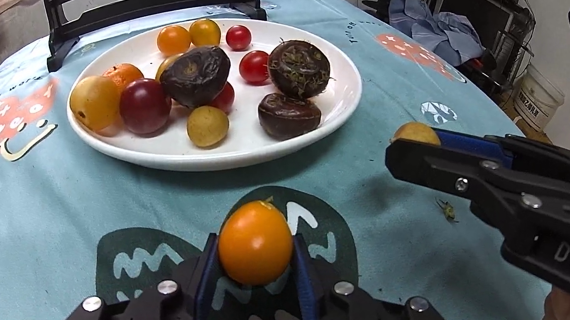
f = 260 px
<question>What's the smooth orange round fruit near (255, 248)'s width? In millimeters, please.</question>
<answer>Close to 33 millimeters.</answer>
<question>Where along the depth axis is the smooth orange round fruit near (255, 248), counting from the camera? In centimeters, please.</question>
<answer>Looks like 10.1 centimeters.</answer>
